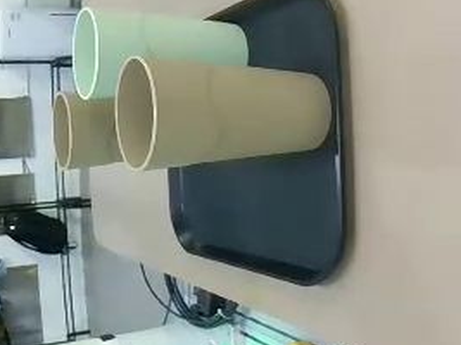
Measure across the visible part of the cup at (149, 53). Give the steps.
Actual span ≈ 17.2 cm
Edge pixels: (73, 53), (247, 53)
Span in the image = 247 - 73 = 174 px
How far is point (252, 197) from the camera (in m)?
0.621
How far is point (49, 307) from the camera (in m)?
4.409
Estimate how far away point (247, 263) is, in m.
0.624
